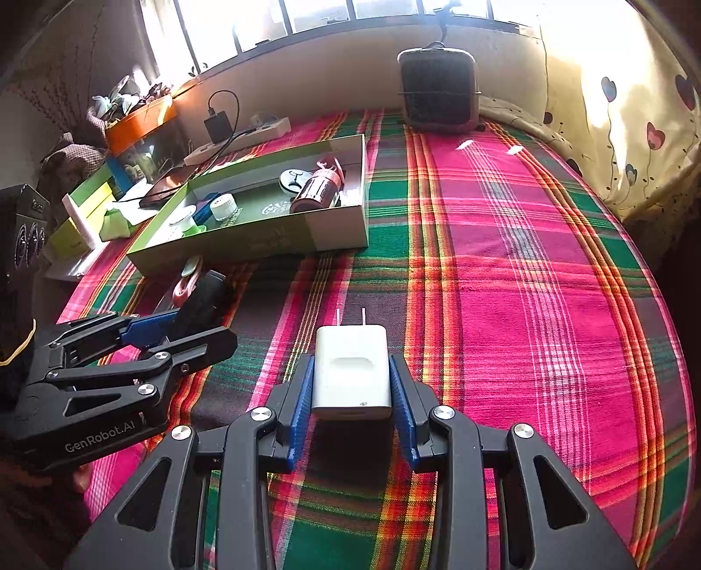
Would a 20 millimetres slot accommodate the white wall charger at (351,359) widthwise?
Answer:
Nope.
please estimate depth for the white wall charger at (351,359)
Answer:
~11.2 centimetres.
